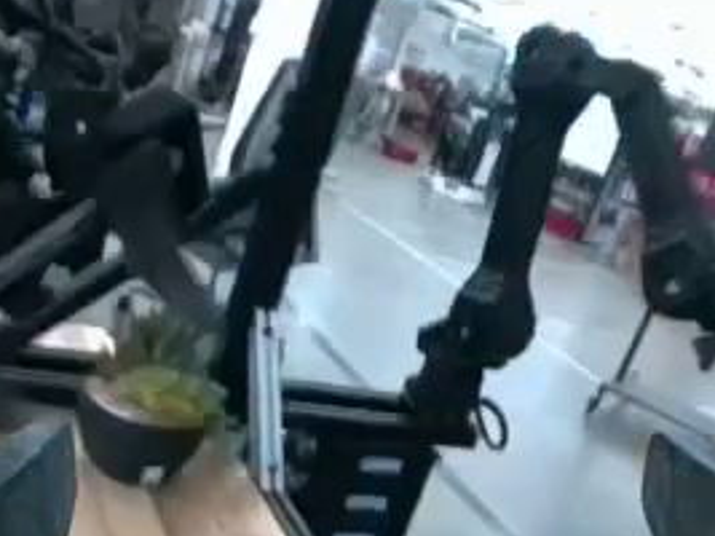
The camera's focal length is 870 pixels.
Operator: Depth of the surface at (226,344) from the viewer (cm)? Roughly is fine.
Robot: ~73 cm
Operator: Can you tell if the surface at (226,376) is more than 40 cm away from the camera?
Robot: Yes
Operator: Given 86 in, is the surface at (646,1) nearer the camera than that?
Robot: No
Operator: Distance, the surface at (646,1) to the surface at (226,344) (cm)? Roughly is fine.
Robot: ~447 cm
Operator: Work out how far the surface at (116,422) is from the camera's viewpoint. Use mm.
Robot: ~617 mm
